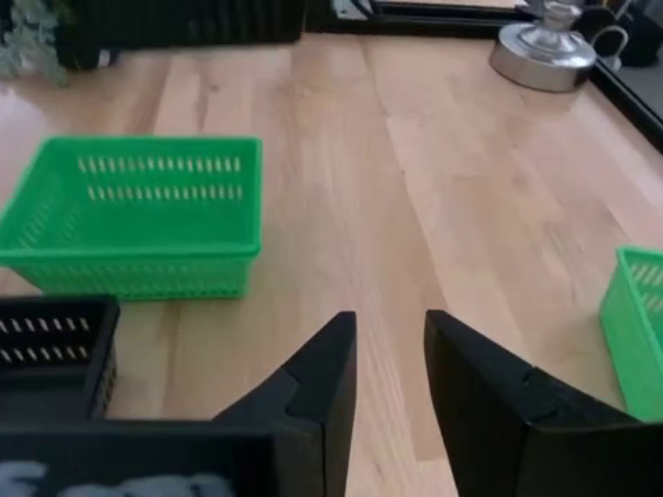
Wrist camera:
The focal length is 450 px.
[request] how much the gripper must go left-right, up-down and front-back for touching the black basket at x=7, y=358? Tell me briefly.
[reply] Head 19.7 centimeters to the left, 8.5 centimeters down and 11.1 centimeters forward.
